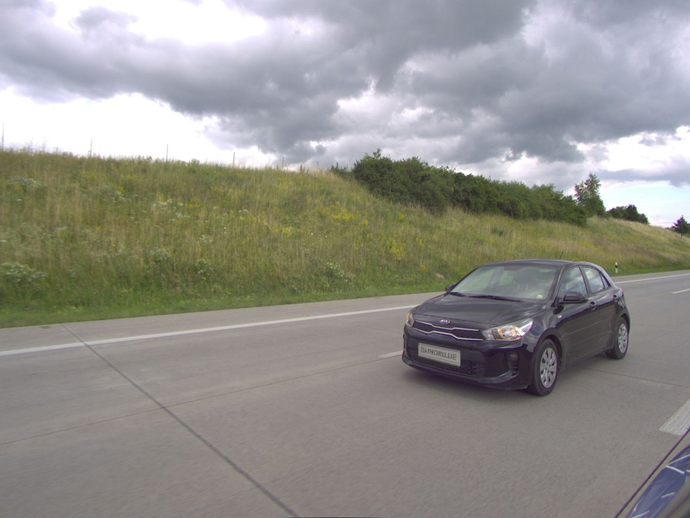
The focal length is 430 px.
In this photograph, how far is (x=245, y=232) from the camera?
21064 mm

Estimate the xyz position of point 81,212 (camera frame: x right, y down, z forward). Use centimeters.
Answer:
(-1086, -186, 1738)

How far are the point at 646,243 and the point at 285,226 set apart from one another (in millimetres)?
73329

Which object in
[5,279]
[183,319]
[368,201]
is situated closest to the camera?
[183,319]

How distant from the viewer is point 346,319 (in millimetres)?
9931

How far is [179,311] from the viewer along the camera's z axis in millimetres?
11054

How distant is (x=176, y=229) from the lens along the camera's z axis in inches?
742

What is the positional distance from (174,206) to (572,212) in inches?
2563

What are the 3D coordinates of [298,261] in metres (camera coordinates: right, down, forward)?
(-2.16, 0.12, 19.69)

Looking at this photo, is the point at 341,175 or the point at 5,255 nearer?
the point at 5,255

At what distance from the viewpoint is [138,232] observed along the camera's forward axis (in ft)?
57.7

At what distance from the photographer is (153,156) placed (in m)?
25.9

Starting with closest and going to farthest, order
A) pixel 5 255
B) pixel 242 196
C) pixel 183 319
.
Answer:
pixel 183 319 → pixel 5 255 → pixel 242 196

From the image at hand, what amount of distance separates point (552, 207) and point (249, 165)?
1872 inches

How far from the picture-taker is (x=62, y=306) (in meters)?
12.0

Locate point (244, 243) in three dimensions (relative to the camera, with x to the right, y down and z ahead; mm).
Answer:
(-4573, -668, 19369)

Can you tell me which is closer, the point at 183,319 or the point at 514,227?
the point at 183,319

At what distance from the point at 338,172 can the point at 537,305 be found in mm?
36092

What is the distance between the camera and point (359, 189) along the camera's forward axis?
37917mm

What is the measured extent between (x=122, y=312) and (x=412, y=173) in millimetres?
35992

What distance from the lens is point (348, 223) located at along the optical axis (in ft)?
91.8

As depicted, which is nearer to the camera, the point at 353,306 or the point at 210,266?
the point at 353,306

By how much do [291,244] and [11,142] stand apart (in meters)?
14.1
